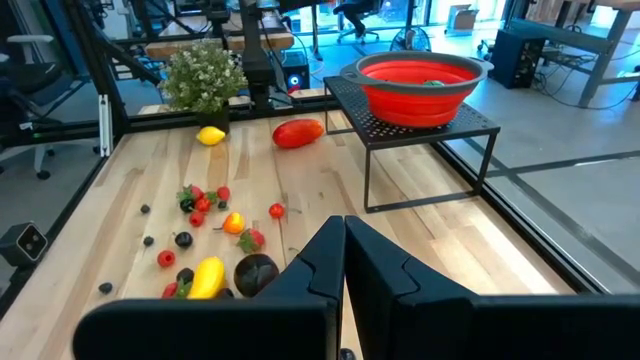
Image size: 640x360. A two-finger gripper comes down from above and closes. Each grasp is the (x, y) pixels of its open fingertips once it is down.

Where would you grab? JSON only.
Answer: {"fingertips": [[169, 249], [199, 237]]}

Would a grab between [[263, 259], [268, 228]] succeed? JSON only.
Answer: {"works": false, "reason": "slips"}

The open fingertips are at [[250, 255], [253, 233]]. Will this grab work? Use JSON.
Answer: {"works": true}

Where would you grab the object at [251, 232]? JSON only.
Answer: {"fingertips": [[237, 238], [266, 249]]}

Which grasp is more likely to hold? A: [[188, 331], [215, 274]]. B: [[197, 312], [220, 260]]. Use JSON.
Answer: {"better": "B", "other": "finger_hits_object"}

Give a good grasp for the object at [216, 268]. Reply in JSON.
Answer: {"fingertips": [[183, 307], [191, 267]]}

